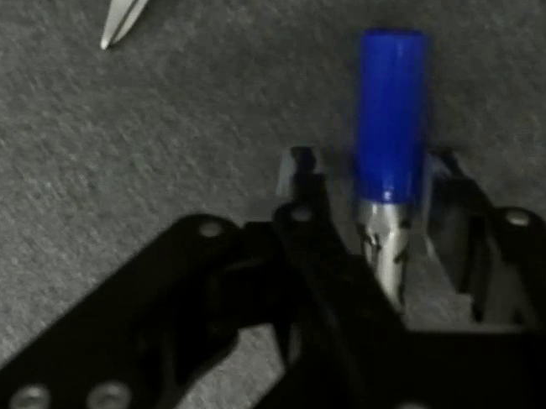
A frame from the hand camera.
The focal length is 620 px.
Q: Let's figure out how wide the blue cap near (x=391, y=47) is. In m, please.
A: Probably around 0.017 meters.
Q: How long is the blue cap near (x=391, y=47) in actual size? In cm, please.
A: I'd say 4.5 centimeters.
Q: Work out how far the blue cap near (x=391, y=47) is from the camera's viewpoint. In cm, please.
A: Approximately 15.4 centimeters.
